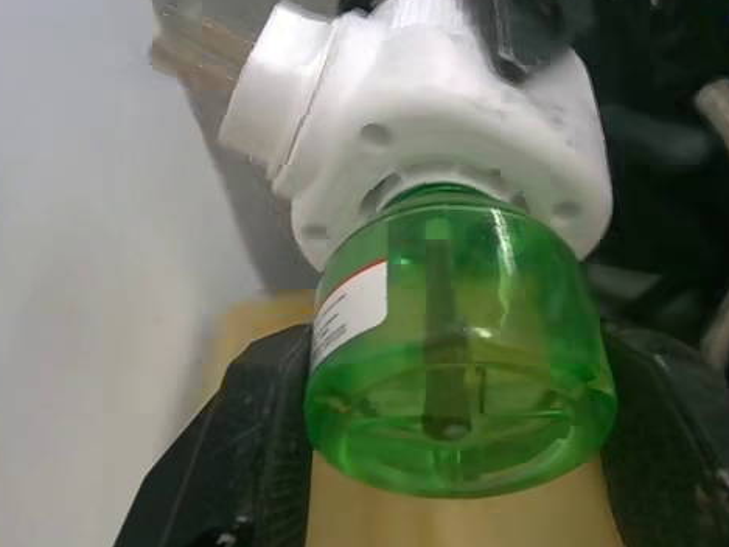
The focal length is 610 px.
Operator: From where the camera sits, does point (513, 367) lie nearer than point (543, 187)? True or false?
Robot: true
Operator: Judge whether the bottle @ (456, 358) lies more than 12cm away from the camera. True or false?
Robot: false
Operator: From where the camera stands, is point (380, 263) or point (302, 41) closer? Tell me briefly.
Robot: Checking point (380, 263) against point (302, 41), the one with less depth is point (380, 263).
